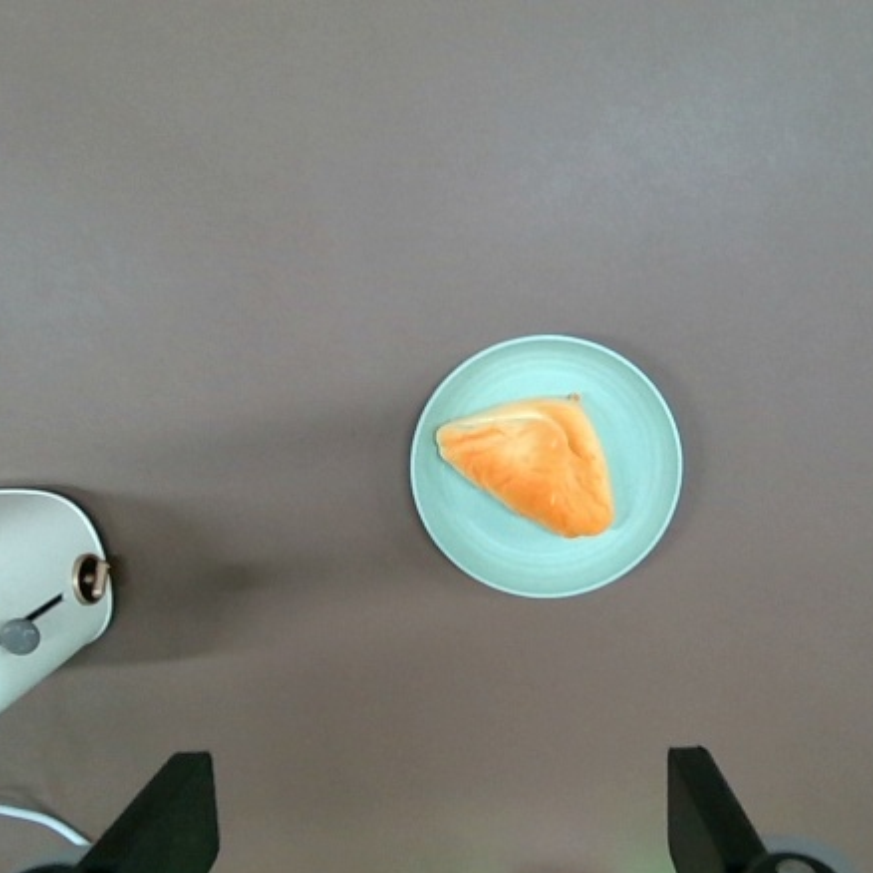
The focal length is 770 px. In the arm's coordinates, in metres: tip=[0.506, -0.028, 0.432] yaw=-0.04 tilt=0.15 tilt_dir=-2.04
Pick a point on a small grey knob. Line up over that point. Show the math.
Small grey knob: pixel (20, 634)
Spot straight below the gripper: (520, 403)
Gap right in the picture ≈ -0.313 m
Gap up in the picture ≈ -0.122 m
Picture right, in the arm's axes = (cos(yaw), sin(yaw)) = (cos(-0.04), sin(-0.04)) = (0.999, -0.040)
Picture up, in the arm's axes = (-sin(yaw), cos(yaw)) = (0.040, 0.999)
Move = gap right · picture right + gap up · picture up = -0.313 · (0.999, -0.040) + (-0.122) · (0.040, 0.999) = (-0.318, -0.109) m
Target = tip + move = (0.506, -0.028) + (-0.318, -0.109) = (0.188, -0.137) m
Distance to move = √((-0.318)² + (-0.109)²) = 0.336 m
Lined up before the move (within 0.02 m)? 0.336 ≥ 0.02, so no
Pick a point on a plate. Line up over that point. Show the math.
Plate: pixel (638, 419)
Spot straight below the gripper: (520, 403)
Gap right in the picture ≈ 0.087 m
Gap up in the picture ≈ -0.015 m
Picture right, in the arm's axes = (cos(yaw), sin(yaw)) = (cos(-0.04), sin(-0.04)) = (0.999, -0.040)
Picture up, in the arm's axes = (-sin(yaw), cos(yaw)) = (0.040, 0.999)
Move = gap right · picture right + gap up · picture up = 0.087 · (0.999, -0.040) + (-0.015) · (0.040, 0.999) = (0.086, -0.018) m
Target = tip + move = (0.506, -0.028) + (0.086, -0.018) = (0.592, -0.046) m
Distance to move = √(0.086² + (-0.018)²) = 0.088 m
Lined up before the move (within 0.02 m)? 0.088 ≥ 0.02, so no
